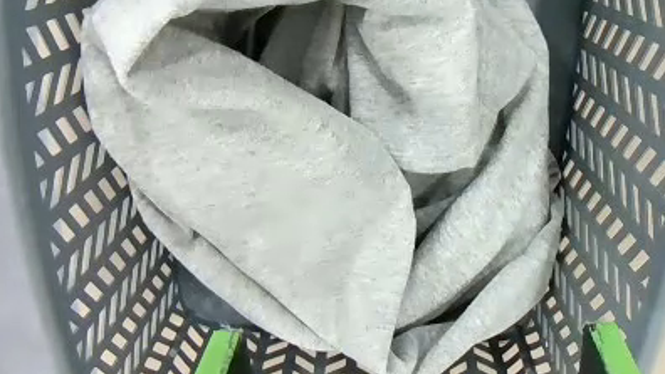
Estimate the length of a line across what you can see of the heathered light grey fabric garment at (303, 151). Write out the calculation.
True size: about 18.3 cm
Opposite edges: (154, 232), (536, 27)
Size in pixels = sqrt((536 - 154)^2 + (232 - 27)^2) = 434 px
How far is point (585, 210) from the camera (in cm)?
26.2
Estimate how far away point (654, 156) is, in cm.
19.8
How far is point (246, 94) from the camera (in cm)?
19.1
